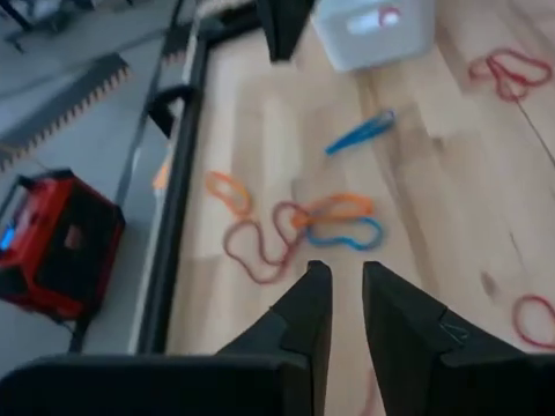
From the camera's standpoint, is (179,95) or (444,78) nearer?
(444,78)

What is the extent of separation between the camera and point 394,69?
0.42 metres

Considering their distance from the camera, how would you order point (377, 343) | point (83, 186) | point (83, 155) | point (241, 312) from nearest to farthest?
1. point (377, 343)
2. point (241, 312)
3. point (83, 186)
4. point (83, 155)

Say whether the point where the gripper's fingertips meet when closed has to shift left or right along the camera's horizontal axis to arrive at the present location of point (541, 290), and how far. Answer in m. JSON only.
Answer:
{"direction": "right", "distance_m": 0.163}

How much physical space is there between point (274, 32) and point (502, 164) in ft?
0.71

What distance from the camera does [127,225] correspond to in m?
1.81

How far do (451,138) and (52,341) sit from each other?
177.4cm

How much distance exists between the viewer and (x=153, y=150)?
81.53 inches

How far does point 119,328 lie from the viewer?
149.8cm

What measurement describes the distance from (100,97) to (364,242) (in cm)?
279.8

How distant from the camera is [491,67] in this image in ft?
1.21

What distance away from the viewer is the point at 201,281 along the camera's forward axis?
0.37m

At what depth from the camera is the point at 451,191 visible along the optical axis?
31.2 cm

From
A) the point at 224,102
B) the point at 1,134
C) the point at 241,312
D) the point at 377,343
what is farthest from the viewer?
the point at 1,134

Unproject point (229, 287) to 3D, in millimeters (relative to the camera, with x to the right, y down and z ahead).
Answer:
(-44, 74, 353)

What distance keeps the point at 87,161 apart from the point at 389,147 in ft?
7.47

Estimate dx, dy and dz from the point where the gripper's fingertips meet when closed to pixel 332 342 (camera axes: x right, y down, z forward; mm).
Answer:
(22, 84, 177)

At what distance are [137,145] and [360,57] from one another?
194.8 cm

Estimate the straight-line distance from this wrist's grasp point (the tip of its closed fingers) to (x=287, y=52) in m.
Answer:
0.21

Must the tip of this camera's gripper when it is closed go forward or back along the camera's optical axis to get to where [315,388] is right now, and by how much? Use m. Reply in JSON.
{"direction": "back", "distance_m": 0.045}

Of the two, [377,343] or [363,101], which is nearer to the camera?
[377,343]

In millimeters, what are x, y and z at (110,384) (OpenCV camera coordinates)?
(-16, 17, 37)

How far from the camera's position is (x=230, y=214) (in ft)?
1.33

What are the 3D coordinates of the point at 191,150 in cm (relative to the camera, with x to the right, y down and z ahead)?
(-10.8, -7.2, 48.7)

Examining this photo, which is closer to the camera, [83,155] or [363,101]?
[363,101]

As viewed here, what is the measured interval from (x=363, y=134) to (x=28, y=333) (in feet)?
6.07

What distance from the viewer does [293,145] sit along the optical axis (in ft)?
1.39
